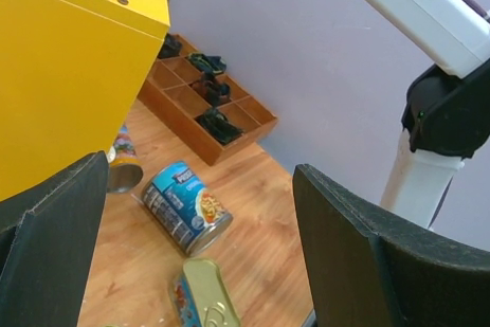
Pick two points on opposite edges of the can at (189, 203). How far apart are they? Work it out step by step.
Physical size: about 7.9 cm
Opposite edges: (164, 226), (207, 189)
Apparent size = sqrt((207 - 164)^2 + (226 - 189)^2) = 57 px
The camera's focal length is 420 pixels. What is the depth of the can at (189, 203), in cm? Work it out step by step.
Distance = focal length * physical size / apparent size = 420 * 7.9 / 57 = 58.2 cm
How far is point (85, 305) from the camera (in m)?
0.471
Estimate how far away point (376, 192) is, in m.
0.883
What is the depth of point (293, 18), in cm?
90.9
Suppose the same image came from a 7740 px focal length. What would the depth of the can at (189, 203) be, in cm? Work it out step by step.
Distance = focal length * physical size / apparent size = 7740 * 7.9 / 57 = 1072.7 cm
